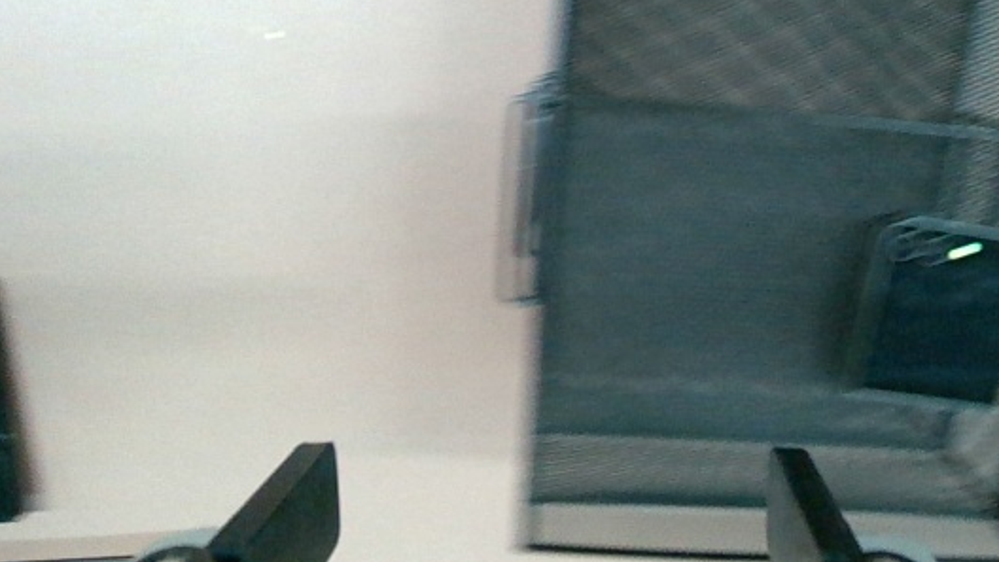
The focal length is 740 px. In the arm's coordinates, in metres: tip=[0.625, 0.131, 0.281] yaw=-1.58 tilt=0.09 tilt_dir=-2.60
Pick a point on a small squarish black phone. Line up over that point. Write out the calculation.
Small squarish black phone: pixel (939, 313)
Spot straight below the gripper: (562, 253)
Offset right in the image: about 0.163 m
Offset up in the image: about -0.021 m
Image right, in the arm's axes = (cos(yaw), sin(yaw)) = (cos(-1.58), sin(-1.58)) = (-0.009, -1.000)
Image up, in the arm's axes = (-sin(yaw), cos(yaw)) = (1.000, -0.009)
Move = offset right * image right + offset up * image up = 0.163 * (-0.009, -1.000) + (-0.021) * (1.000, -0.009) = (-0.022, -0.163) m
New position = tip + move = (0.625, 0.131) + (-0.022, -0.163) = (0.603, -0.032) m
Distance to move = sqrt((-0.022)^2 + (-0.163)^2) = 0.164 m
Lined up before moving (within 0.02 m)? 0.164 >= 0.02, so no
